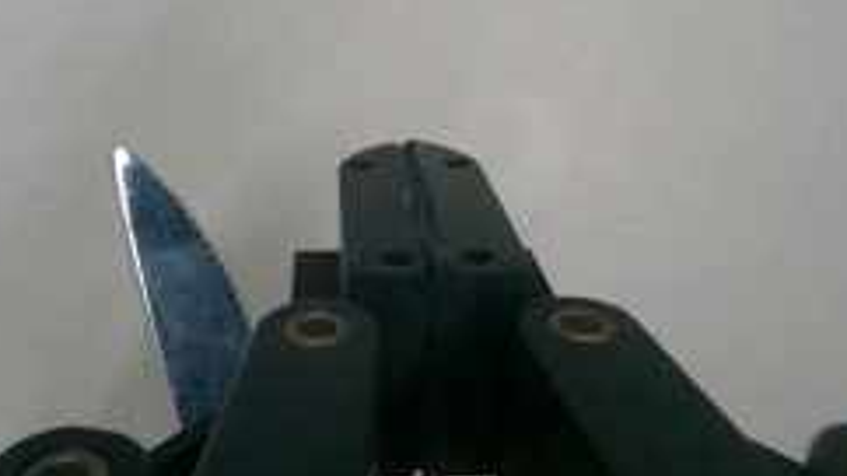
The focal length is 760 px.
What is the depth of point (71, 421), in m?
0.120
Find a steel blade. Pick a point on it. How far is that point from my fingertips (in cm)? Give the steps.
Where the fingertips would meet: pixel (418, 252), depth: about 11.2 cm
Steel blade: pixel (197, 320), depth: about 12.4 cm
Ahead = object depth - fingertip depth = 12.4 - 11.2 = 1.2 cm
Right of the fingertips: about -3.5 cm
Down from the fingertips: about 1.1 cm
Straight-line distance = sqrt(ahead^2 + right^2 + down^2) = sqrt(1.2^2 + (-3.5)^2 + 1.1^2) = 3.9 cm
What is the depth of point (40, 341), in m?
0.121
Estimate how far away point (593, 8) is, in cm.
14.4
